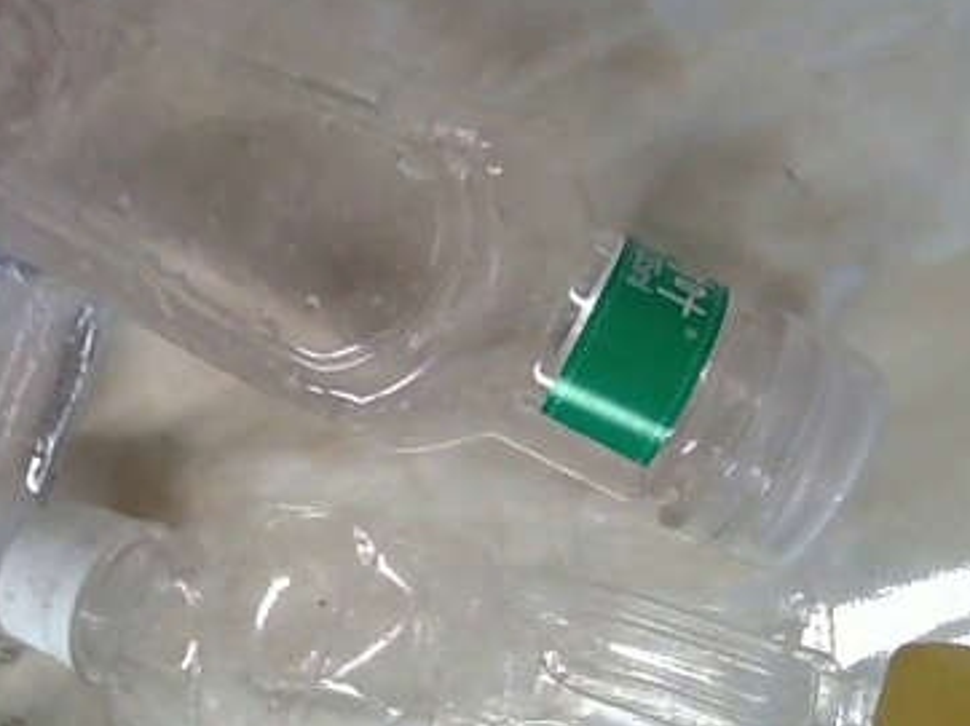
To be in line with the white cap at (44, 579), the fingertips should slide 6.0 centimetres to the left.
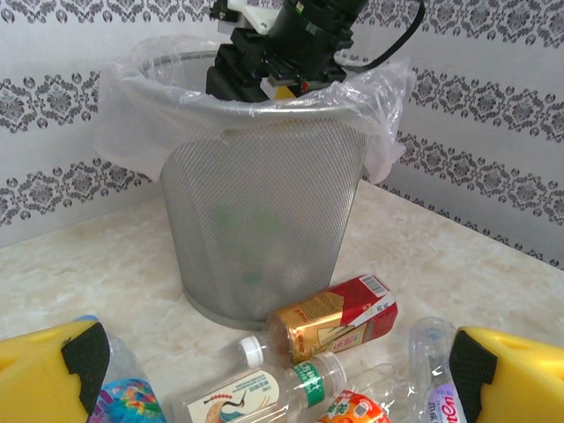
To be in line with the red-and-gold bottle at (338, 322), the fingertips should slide 6.4 centimetres to the right.
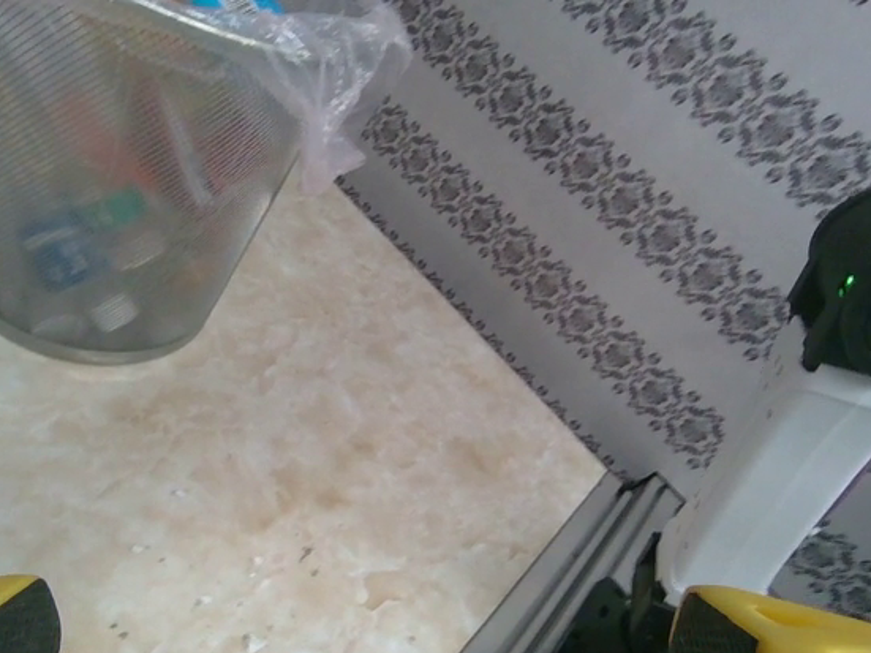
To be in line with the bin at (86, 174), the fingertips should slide 15.3 centimetres to the left.
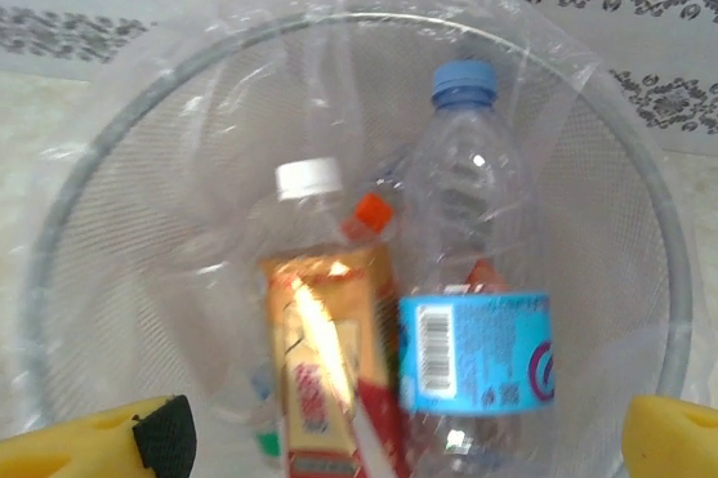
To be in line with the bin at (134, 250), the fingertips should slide 12.9 centimetres to the left.
